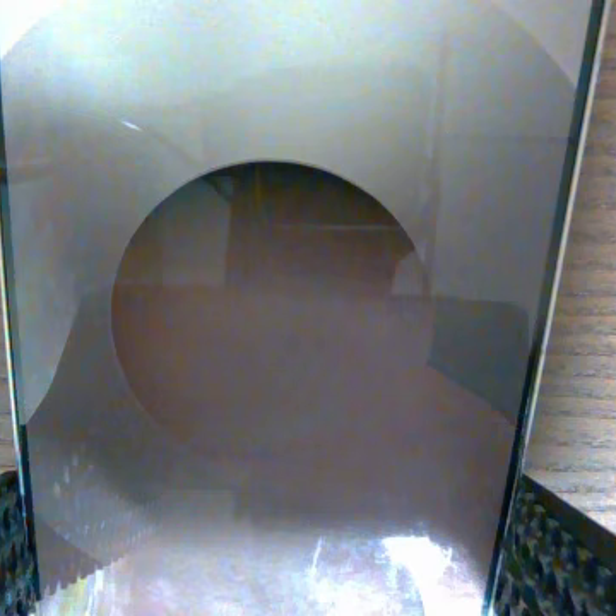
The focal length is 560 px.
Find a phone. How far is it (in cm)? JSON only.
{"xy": [284, 165], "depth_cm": 7.9}
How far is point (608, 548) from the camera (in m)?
0.070
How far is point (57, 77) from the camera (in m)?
0.075
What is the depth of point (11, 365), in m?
0.089
